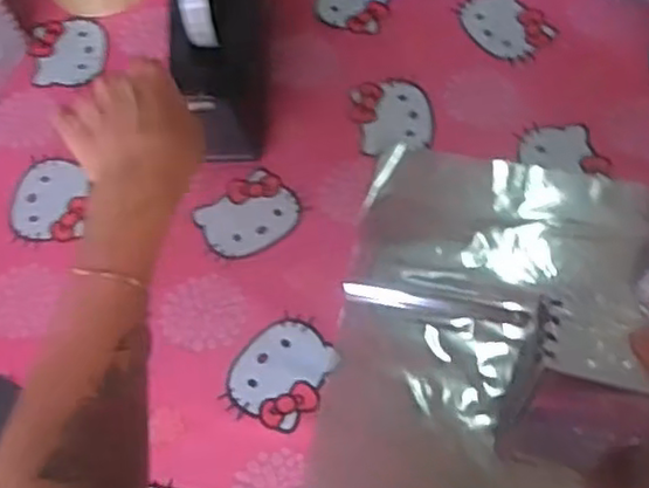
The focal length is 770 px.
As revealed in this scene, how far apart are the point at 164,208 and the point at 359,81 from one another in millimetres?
302

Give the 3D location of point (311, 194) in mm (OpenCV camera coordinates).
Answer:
(-9, -43, 664)

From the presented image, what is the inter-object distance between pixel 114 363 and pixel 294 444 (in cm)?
19.5

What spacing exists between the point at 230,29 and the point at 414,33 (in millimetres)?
178

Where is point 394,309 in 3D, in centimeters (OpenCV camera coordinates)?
(5.7, 5.1, 61.1)

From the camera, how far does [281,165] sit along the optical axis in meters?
0.68

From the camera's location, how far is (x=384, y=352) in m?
0.60

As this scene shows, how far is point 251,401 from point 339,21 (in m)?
0.37

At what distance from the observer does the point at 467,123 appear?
67.5 cm

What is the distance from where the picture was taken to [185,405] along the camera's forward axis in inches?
23.62

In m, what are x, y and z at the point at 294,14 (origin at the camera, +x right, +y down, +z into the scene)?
(-0.028, -0.224, 0.751)

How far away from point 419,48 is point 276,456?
388 mm

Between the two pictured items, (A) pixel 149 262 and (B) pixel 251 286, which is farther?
(B) pixel 251 286

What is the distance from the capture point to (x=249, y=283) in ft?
2.10

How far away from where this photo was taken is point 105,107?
1.633 feet

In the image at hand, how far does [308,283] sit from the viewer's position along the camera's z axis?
0.63 metres

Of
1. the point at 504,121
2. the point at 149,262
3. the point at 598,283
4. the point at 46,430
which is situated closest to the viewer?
the point at 46,430

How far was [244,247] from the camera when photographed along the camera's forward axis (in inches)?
25.72

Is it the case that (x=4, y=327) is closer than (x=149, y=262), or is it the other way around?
(x=149, y=262)

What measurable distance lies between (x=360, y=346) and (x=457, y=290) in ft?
0.29

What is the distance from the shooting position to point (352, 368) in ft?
1.96

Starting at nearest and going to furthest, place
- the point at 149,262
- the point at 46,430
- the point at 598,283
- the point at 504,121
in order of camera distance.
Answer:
the point at 46,430 < the point at 149,262 < the point at 598,283 < the point at 504,121
